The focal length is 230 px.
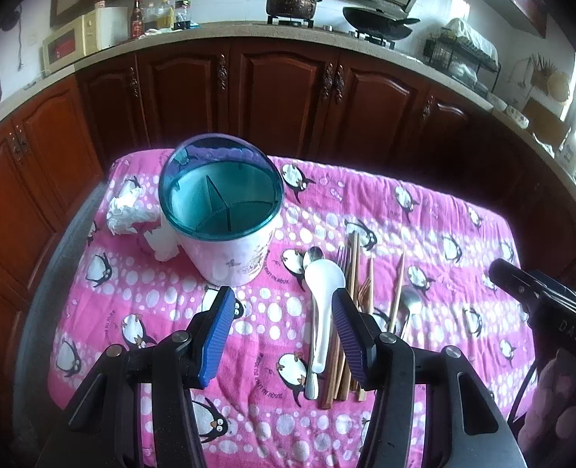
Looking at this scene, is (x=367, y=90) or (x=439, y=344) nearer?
(x=439, y=344)

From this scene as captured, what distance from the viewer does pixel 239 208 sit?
0.226 meters

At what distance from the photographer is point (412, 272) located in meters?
0.321

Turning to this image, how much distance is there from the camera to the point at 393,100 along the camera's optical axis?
768mm

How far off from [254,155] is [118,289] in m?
0.241

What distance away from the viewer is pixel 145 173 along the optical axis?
13.03 inches

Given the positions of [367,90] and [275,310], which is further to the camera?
[367,90]

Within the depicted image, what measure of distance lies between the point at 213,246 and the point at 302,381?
0.166 metres

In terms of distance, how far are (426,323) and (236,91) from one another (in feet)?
3.062

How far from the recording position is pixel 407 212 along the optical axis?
14.33 inches

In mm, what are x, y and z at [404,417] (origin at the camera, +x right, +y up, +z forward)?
(31, -47, 40)

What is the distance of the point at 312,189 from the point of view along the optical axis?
0.355 metres

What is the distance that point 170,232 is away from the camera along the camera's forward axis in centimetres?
28.3

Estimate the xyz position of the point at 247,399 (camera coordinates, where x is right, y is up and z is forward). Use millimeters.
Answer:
(-40, -167, 190)

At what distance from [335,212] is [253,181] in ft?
0.512

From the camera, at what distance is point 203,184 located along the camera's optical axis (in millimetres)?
246

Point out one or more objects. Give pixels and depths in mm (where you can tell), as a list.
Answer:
- pink penguin cloth (418, 226): 364 mm
- metal spoon (408, 305): 283 mm
- white ceramic spoon (321, 297): 276 mm
- white flowered utensil holder (225, 226)

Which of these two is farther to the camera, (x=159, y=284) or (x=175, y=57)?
(x=175, y=57)
